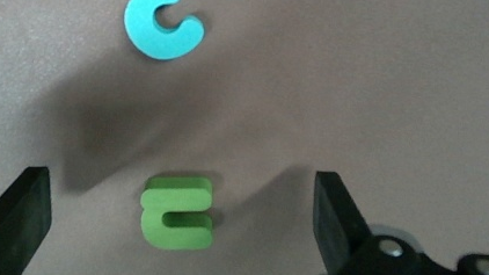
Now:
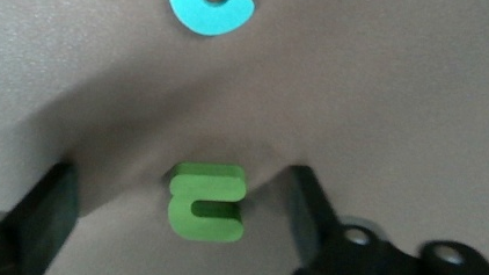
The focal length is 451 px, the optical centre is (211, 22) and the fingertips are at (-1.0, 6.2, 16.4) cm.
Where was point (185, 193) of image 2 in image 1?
[155, 206]
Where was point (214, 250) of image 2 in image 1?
[189, 257]
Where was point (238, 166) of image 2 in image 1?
[205, 177]
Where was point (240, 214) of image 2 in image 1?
[211, 222]
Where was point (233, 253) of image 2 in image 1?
[207, 259]
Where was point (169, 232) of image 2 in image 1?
[145, 241]
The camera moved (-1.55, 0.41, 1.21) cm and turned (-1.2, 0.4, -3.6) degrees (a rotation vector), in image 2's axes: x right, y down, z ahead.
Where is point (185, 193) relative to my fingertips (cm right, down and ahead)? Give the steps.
Match in image 1: (155, 206)
Lens distortion: small
Corrected for the turn = (155, 206) rotated by (1.2, -0.4, 3.6) degrees = (141, 191)
Parallax in x = 141 - 185 = -44 px
Pixels from centre = 141 - 211 = -70 px
Depth = (focal length * move right - pixels from centre * move ahead) / parallax = (451 * (-1.55) - (-70) * 1.21) / (-44) = (-699.05 - (-84.7)) / (-44) = -614.35 / (-44) = 14.0 cm
Right of the camera = (x - centre x) * depth / focal length = (185 - 211) * 14.0 / 451 = -0.8 cm
Down from the camera = (y - centre y) * depth / focal length = (193 - 22) * 14.0 / 451 = 5.3 cm
From the fingertips = (right, down, depth) - fingertips = (-0.8, 5.3, 14.0) - (-1.0, 6.2, 16.4) = (0.2, -0.9, -2.4) cm
If I closed now, would that point be between the fingertips? maybe
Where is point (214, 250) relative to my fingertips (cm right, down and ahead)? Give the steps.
Match in image 1: (189, 257)
Lens distortion: small
Corrected for the turn = (189, 257) rotated by (1.2, -0.4, 3.6) degrees = (172, 243)
Parallax in x = 172 - 214 = -42 px
Pixels from centre = 172 - 211 = -39 px
Depth = (focal length * move right - pixels from centre * move ahead) / parallax = (451 * (-1.55) - (-39) * 1.21) / (-42) = (-699.05 - (-47.19)) / (-42) = -651.86 / (-42) = 15.5 cm
Right of the camera = (x - centre x) * depth / focal length = (214 - 211) * 15.5 / 451 = 0.1 cm
Down from the camera = (y - centre y) * depth / focal length = (250 - 22) * 15.5 / 451 = 7.8 cm
From the fingertips = (right, down, depth) - fingertips = (0.1, 7.8, 15.5) - (-1.0, 6.2, 16.4) = (1.1, 1.6, -0.9) cm
If I closed now, would that point be between the fingertips? maybe
